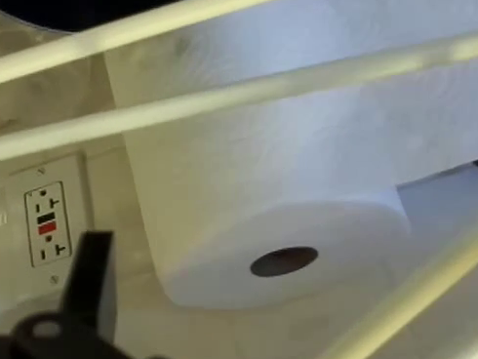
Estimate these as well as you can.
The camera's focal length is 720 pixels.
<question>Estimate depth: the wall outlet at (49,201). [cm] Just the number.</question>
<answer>59</answer>
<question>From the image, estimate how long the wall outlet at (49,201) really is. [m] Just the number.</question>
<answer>0.11</answer>
